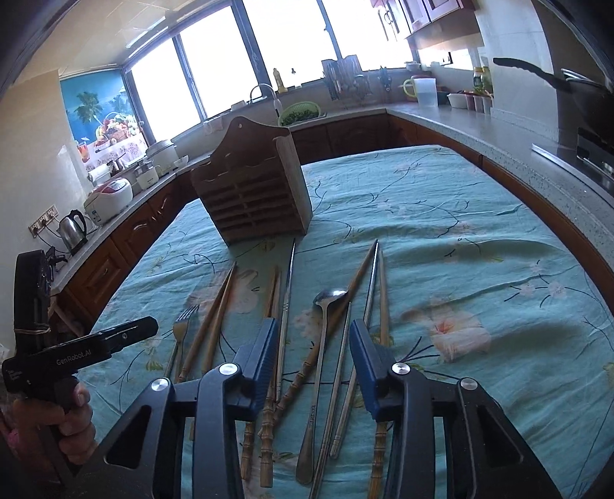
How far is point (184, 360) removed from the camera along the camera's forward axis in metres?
0.211

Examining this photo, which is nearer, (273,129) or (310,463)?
(310,463)

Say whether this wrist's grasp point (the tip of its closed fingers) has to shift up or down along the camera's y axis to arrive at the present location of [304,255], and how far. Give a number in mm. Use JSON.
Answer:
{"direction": "up", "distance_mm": 47}

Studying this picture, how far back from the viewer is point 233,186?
11.84 inches

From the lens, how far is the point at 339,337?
0.633 feet

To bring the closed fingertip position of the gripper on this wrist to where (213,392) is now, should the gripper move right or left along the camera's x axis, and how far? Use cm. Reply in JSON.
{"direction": "left", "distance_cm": 3.3}

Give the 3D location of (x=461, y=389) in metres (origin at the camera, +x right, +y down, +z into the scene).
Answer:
(0.053, 0.045, 0.062)

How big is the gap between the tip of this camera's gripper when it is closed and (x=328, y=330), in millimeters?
75

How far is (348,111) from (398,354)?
1.428 m

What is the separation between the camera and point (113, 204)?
0.955m

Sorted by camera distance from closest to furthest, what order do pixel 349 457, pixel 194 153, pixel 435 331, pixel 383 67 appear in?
pixel 349 457, pixel 435 331, pixel 383 67, pixel 194 153

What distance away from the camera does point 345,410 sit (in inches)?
5.49

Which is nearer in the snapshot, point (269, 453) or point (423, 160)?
point (269, 453)

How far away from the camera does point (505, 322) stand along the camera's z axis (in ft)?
0.469

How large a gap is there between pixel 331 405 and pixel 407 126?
3.409 ft

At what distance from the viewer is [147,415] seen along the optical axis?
0.051 metres

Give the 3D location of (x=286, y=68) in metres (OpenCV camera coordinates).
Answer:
(-0.208, -1.579, 1.422)

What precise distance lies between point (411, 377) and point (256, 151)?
1.102 ft

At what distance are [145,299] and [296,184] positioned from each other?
31.1 centimetres

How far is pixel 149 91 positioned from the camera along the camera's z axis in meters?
1.474

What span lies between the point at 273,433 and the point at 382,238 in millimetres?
234

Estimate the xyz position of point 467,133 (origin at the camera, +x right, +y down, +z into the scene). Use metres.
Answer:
(0.366, -0.304, 0.402)

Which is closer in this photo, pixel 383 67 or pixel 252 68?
pixel 383 67

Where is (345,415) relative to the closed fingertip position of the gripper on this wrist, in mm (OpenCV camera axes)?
(22, 68, 8)

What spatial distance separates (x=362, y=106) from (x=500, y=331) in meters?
1.592

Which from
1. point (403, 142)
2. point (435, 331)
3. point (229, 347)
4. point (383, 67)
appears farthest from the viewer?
point (383, 67)

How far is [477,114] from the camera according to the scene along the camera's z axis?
0.628m
